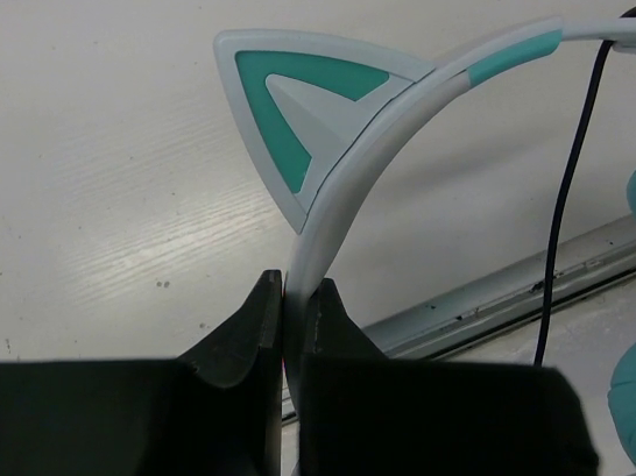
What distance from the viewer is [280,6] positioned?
32.5 centimetres

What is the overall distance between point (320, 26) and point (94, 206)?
0.678ft

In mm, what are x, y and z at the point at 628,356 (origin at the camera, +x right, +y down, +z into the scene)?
(121, 46, 176)

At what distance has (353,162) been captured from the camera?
11.1 cm

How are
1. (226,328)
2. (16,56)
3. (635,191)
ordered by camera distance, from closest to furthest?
(226,328)
(635,191)
(16,56)

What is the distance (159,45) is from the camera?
32.3 centimetres

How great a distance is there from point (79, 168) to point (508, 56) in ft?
1.001

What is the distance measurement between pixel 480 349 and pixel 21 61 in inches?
15.27

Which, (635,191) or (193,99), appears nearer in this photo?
(635,191)

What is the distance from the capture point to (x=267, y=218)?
1.072ft

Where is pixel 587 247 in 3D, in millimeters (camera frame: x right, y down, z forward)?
(200, 7, 336)

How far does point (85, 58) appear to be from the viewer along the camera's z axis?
0.322 meters

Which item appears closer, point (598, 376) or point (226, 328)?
point (226, 328)

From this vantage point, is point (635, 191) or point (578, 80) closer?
point (635, 191)

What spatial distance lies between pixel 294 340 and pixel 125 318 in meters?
0.248

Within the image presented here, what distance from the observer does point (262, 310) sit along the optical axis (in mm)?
107

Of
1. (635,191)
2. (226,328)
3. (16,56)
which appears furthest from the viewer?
(16,56)

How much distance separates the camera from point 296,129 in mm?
113

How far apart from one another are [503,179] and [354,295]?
13.7cm

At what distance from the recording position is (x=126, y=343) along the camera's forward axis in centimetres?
32.5

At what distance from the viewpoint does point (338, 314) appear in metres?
0.104

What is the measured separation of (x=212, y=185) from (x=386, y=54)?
23.7 centimetres

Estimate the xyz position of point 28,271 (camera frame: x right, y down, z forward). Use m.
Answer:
(-0.205, 0.024, 0.322)
